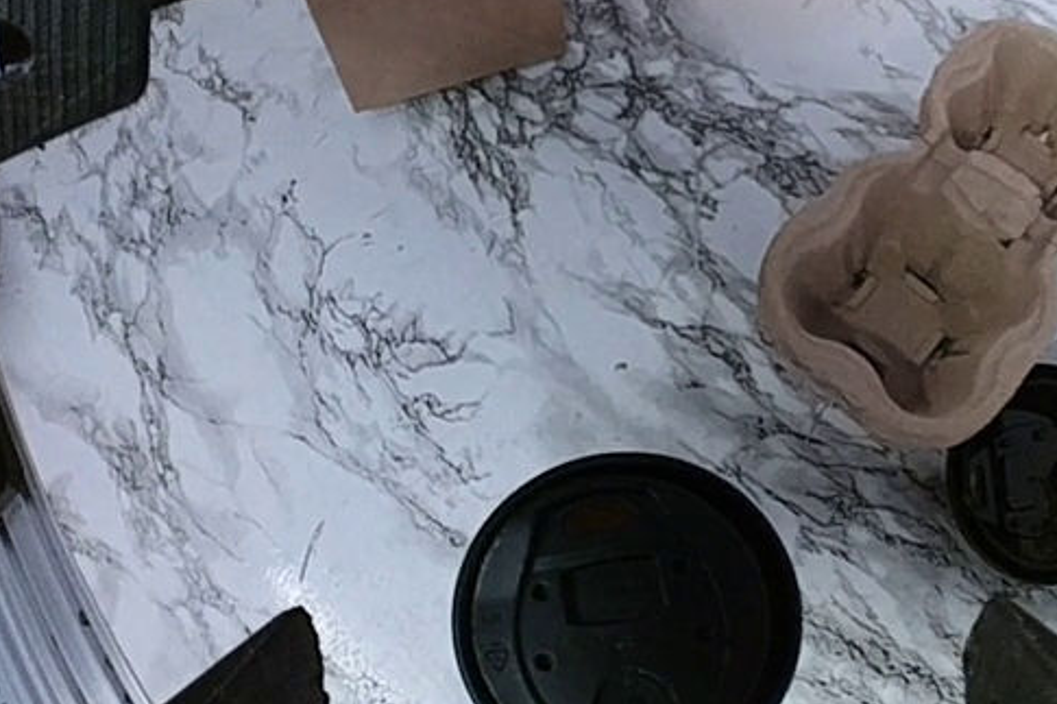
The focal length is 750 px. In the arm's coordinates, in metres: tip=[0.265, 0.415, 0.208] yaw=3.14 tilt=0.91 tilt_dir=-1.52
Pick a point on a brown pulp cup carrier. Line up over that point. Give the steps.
Brown pulp cup carrier: pixel (909, 282)
Going straight down, the gripper lands at: (668, 646)
Gap right in the image: about 0.102 m
Gap up in the image: about 0.138 m
Image right, in the arm's axes = (cos(yaw), sin(yaw)) = (cos(3.14), sin(3.14)) = (-1.000, 0.002)
Image up, in the arm's axes = (-sin(yaw), cos(yaw)) = (-0.002, -1.000)
Move = gap right * image right + gap up * image up = 0.102 * (-1.000, 0.002) + 0.138 * (-0.002, -1.000) = (-0.102, -0.138) m
Goal = tip + move = (0.265, 0.415) + (-0.102, -0.138) = (0.163, 0.277) m
Distance to move = sqrt((-0.102)^2 + (-0.138)^2) = 0.172 m
Already lined up (within 0.02 m)? 0.172 >= 0.02, so no
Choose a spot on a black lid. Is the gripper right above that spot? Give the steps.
Black lid: pixel (1045, 482)
Going straight down, the gripper lands at: (668, 646)
Gap right in the image: about 0.155 m
Gap up in the image: about 0.050 m
Image right, in the arm's axes = (cos(yaw), sin(yaw)) = (cos(3.14), sin(3.14)) = (-1.000, 0.002)
Image up, in the arm's axes = (-sin(yaw), cos(yaw)) = (-0.002, -1.000)
Move = gap right * image right + gap up * image up = 0.155 * (-1.000, 0.002) + 0.050 * (-0.002, -1.000) = (-0.155, -0.050) m
Goal = tip + move = (0.265, 0.415) + (-0.155, -0.050) = (0.110, 0.365) m
Distance to move = sqrt((-0.155)^2 + (-0.050)^2) = 0.163 m
Lined up (within 0.02 m)? 0.163 >= 0.02, so no
